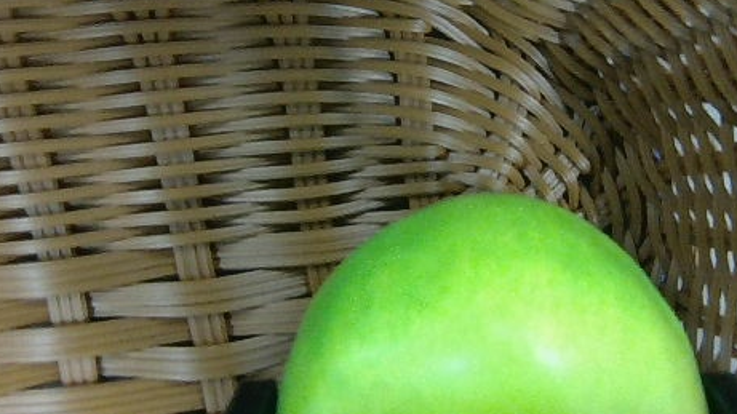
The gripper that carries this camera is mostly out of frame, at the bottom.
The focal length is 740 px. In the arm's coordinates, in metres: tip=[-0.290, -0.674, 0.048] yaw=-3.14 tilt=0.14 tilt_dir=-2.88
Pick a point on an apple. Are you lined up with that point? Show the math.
Apple: pixel (491, 362)
Spot straight below the gripper: (483, 398)
Error right in the picture ~ -0.007 m
Error up in the picture ~ 0.023 m
Picture right, in the arm's axes = (cos(yaw), sin(yaw)) = (cos(-3.14), sin(-3.14)) = (-1.000, -0.002)
Picture up, in the arm's axes = (-sin(yaw), cos(yaw)) = (0.002, -1.000)
Move = error right * picture right + error up * picture up = -0.007 * (-1.000, -0.002) + 0.023 * (0.002, -1.000) = (0.007, -0.023) m
Goal = tip + move = (-0.290, -0.674) + (0.007, -0.023) = (-0.283, -0.697) m
Distance to move = sqrt(0.007**2 + (-0.023)**2) = 0.024 m
Lined up (within 0.02 m)? 0.024 >= 0.02, so no
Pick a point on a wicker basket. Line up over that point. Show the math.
Wicker basket: pixel (253, 3)
Spot straight below the gripper: (483, 398)
Error right in the picture ~ -0.048 m
Error up in the picture ~ 0.087 m
Picture right, in the arm's axes = (cos(yaw), sin(yaw)) = (cos(-3.14), sin(-3.14)) = (-1.000, -0.002)
Picture up, in the arm's axes = (-sin(yaw), cos(yaw)) = (0.002, -1.000)
Move = error right * picture right + error up * picture up = -0.048 * (-1.000, -0.002) + 0.087 * (0.002, -1.000) = (0.048, -0.087) m
Goal = tip + move = (-0.290, -0.674) + (0.048, -0.087) = (-0.242, -0.761) m
Distance to move = sqrt(0.048**2 + (-0.087)**2) = 0.099 m
Already lined up (within 0.02 m)? 0.099 >= 0.02, so no
